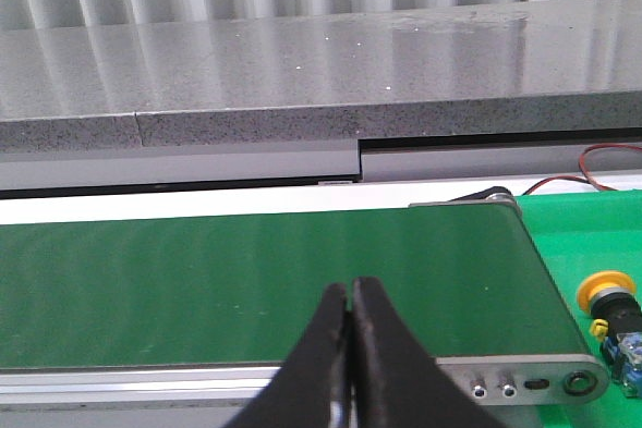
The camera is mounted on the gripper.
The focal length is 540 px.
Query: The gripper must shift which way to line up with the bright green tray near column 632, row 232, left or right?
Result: Right.
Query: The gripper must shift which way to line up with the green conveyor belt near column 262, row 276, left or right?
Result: Left.
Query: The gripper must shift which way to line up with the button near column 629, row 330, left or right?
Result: Right.
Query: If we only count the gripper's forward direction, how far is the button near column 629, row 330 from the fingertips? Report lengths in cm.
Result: 17 cm.
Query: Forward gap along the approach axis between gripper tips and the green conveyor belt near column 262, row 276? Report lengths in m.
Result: 0.19 m.
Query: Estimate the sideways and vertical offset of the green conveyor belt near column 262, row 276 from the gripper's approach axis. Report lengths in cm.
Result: Left by 6 cm, down by 10 cm.
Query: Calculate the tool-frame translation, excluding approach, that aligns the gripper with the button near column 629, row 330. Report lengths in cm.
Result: Right by 17 cm, down by 13 cm.
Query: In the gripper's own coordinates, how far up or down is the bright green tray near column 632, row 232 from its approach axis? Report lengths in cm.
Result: Down by 14 cm.
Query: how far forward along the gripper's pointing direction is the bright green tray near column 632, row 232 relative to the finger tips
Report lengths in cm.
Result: 32 cm.
